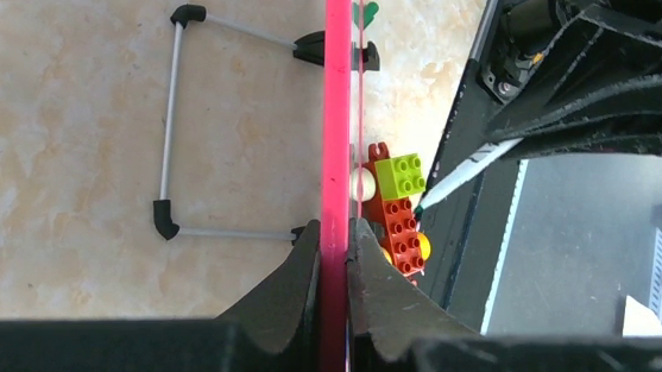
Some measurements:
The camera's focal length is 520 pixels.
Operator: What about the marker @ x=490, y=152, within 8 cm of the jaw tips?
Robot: No
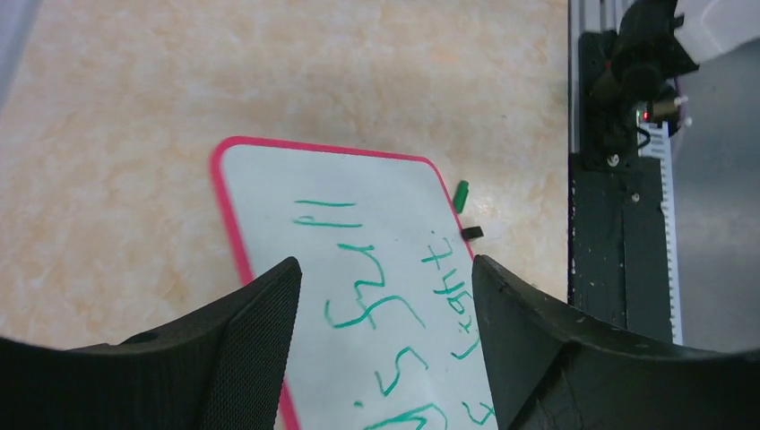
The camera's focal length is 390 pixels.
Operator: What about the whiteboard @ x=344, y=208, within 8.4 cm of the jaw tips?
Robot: No
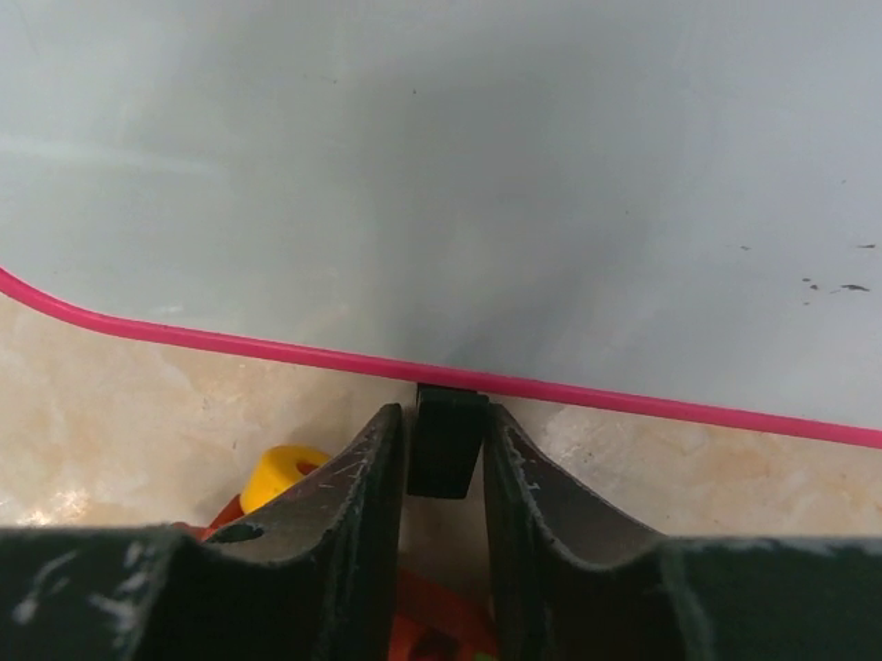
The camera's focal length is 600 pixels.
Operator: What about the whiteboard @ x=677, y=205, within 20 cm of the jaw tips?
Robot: Yes
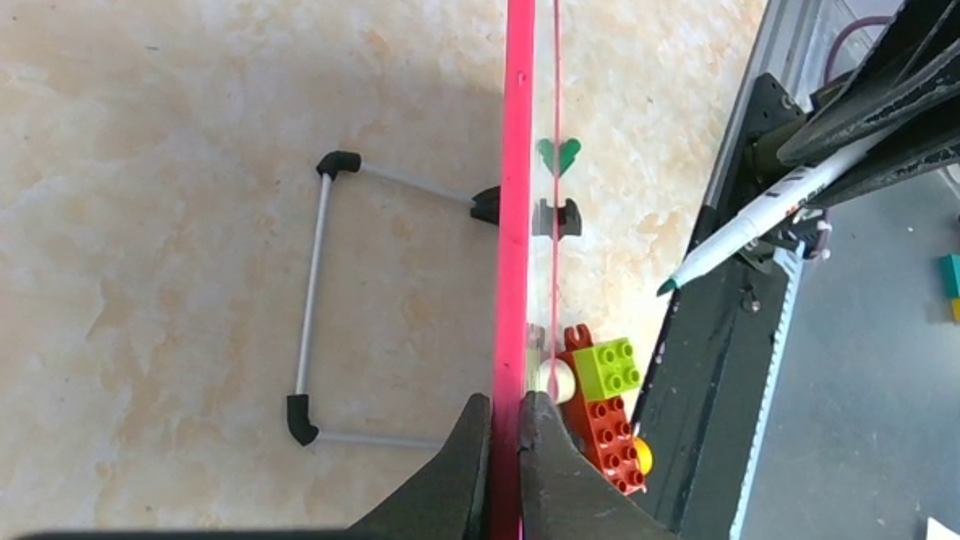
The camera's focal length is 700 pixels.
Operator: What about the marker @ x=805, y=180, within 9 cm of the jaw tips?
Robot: No
